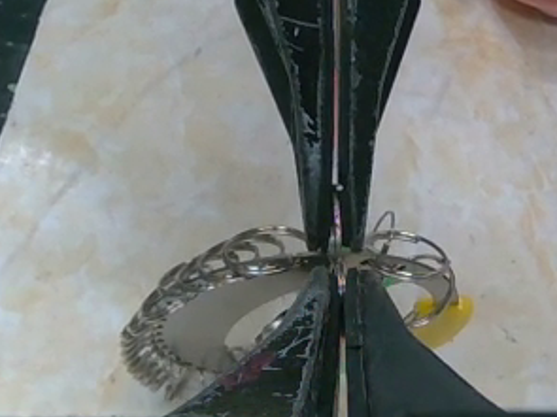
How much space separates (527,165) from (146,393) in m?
0.22

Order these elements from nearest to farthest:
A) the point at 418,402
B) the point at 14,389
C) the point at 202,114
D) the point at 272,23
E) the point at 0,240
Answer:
1. the point at 418,402
2. the point at 272,23
3. the point at 14,389
4. the point at 0,240
5. the point at 202,114

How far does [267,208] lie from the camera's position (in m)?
0.33

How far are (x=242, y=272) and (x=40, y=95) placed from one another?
0.579 feet

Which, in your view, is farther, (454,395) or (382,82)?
(382,82)

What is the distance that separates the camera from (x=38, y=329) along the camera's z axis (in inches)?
11.32

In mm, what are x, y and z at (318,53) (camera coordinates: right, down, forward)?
(8, -32, 152)

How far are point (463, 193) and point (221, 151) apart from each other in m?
0.12

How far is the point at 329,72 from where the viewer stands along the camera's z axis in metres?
0.15

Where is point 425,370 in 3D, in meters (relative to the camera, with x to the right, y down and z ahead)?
(0.019, 0.021, 0.093)

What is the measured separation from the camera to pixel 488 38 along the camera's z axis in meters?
0.40

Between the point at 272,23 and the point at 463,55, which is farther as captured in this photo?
the point at 463,55

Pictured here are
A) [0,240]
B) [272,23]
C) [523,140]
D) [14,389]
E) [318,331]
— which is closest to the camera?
[318,331]

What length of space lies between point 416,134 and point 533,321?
0.347 ft

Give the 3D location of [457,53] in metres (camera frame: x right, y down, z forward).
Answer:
(0.097, -0.084, 0.388)

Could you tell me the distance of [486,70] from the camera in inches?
15.28

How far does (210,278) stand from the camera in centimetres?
19.5

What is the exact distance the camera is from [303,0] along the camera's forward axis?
0.15m

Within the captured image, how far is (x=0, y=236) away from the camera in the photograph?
0.30 meters

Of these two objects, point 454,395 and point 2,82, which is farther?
point 2,82

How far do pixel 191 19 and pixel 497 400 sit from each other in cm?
22.5

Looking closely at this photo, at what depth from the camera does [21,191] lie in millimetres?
307

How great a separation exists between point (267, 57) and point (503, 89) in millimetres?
231
